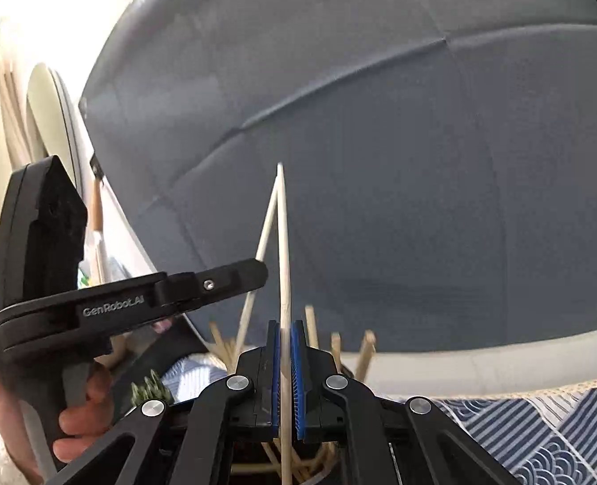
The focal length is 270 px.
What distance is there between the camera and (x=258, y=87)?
22.8 centimetres

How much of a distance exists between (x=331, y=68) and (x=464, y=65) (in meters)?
0.109

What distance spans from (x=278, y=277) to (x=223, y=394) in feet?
0.902

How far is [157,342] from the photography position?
0.495m

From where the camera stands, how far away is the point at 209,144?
288mm

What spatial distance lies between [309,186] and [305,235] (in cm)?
5.6

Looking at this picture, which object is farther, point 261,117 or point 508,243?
point 261,117

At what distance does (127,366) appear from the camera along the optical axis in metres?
0.434

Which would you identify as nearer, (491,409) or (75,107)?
(491,409)

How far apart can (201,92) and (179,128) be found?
6.1cm

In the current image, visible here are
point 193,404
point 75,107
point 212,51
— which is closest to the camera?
point 193,404

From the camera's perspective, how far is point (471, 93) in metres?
0.151

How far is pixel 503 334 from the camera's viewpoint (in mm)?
223

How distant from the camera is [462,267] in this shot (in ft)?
0.723

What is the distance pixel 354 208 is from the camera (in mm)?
247

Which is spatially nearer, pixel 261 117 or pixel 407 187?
pixel 407 187

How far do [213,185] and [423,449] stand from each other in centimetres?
32.3

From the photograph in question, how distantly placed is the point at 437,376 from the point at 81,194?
0.841 metres

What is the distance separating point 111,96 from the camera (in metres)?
0.329

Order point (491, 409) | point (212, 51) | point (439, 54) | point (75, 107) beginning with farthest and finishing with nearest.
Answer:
point (75, 107) → point (212, 51) → point (491, 409) → point (439, 54)

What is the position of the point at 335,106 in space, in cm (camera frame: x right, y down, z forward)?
(3.2, -11.5, 20.9)

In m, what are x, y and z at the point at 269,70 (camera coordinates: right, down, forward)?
(-0.024, -0.159, 0.215)

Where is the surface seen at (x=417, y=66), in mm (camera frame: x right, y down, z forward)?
(92, -134, 161)
